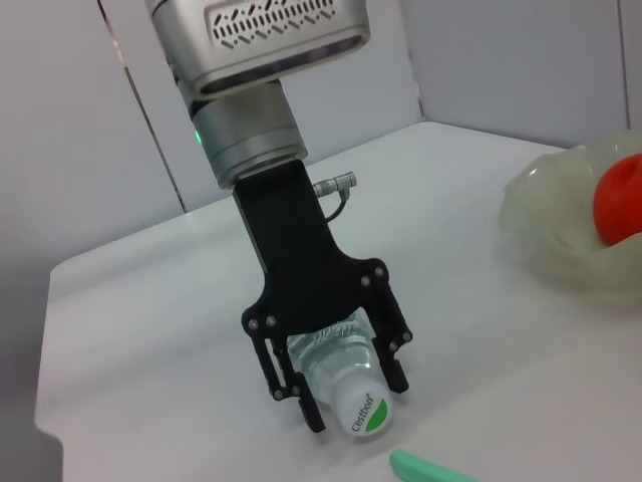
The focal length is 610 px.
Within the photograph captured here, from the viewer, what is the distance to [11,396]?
34.57 inches

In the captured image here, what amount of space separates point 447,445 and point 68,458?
0.875 ft

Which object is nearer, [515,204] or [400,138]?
[515,204]

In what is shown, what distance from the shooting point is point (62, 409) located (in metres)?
0.491

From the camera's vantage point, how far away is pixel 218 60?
26.5 cm

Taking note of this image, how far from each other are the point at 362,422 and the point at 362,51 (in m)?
0.688

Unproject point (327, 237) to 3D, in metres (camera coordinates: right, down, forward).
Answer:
(0.000, -0.003, 0.334)

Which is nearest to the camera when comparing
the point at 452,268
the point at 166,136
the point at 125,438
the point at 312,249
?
the point at 312,249

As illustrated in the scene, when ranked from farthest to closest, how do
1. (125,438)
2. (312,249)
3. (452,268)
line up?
(452,268) > (125,438) > (312,249)

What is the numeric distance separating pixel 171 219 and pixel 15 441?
0.402 metres

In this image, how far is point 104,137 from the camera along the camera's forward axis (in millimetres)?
821

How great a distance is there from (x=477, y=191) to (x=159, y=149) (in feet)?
1.473

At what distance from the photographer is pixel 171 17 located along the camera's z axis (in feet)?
0.863

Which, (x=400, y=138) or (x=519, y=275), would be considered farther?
(x=400, y=138)

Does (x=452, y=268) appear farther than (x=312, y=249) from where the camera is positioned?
Yes

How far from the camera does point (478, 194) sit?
0.646 m

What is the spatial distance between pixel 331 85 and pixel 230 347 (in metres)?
0.524

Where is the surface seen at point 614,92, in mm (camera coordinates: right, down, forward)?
(283, -148, 606)

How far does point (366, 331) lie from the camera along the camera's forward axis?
1.261 ft

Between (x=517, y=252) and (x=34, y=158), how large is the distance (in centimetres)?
62.1

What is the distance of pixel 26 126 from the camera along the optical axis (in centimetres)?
78.2

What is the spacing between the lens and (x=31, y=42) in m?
0.756

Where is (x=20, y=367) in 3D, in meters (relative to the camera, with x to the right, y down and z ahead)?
(-0.435, 0.177, 0.870)
